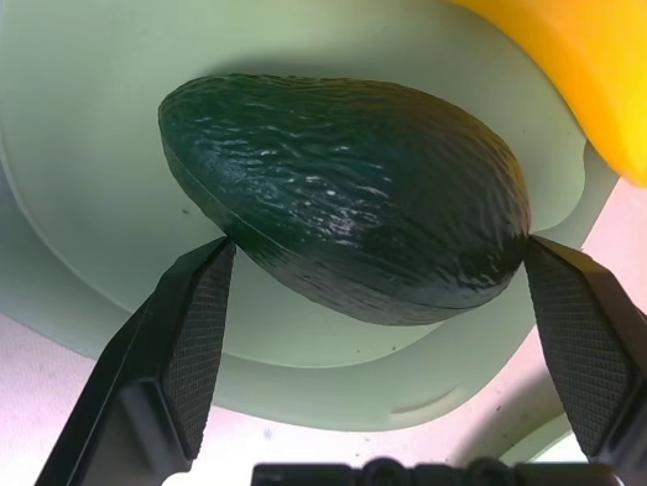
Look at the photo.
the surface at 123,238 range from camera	145 mm
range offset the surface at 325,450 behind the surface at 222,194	62 mm
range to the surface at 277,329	160 mm
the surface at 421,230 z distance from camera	105 mm
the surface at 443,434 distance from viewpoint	182 mm
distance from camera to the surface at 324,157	104 mm
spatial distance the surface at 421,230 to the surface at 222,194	46 mm
